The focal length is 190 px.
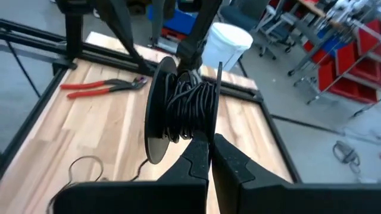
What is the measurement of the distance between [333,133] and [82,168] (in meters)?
3.065

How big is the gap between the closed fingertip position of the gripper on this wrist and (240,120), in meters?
0.632

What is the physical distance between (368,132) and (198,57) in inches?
145.28

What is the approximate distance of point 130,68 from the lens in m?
0.654

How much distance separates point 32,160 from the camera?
14.79 inches

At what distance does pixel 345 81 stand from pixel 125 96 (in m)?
3.364

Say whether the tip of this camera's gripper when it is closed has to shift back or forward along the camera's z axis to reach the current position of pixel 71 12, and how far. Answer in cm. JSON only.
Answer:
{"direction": "forward", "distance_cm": 13.3}

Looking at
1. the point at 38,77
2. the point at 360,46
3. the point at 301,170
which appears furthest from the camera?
the point at 360,46

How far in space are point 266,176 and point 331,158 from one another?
2.690 metres

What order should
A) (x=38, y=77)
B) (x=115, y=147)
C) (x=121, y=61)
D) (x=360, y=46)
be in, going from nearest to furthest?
1. (x=115, y=147)
2. (x=121, y=61)
3. (x=38, y=77)
4. (x=360, y=46)

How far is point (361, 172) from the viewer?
2.211 m

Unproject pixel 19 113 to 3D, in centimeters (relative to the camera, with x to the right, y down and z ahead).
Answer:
(-104.6, 3.6, 116.3)

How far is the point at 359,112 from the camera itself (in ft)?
10.734

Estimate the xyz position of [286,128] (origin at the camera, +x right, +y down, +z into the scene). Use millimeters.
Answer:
(1112, 236, 2243)

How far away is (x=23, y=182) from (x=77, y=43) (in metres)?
0.402

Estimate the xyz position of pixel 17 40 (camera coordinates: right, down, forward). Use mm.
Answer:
(-505, -195, 553)

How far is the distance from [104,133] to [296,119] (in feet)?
8.276

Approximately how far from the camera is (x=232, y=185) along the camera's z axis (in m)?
0.067

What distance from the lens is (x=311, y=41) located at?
123.71 inches

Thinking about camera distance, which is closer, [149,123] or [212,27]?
[149,123]

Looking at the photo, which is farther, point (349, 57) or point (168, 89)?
point (349, 57)

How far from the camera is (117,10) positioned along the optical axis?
202mm

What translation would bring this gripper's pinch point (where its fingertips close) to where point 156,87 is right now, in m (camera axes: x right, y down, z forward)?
(-0.032, -0.031, 0.011)

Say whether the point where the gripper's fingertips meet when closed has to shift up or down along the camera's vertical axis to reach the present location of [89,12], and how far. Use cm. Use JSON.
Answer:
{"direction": "up", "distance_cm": 14.5}

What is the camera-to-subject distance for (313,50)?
309.2cm

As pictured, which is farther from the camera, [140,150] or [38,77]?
[38,77]

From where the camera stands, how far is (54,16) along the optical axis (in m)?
1.909
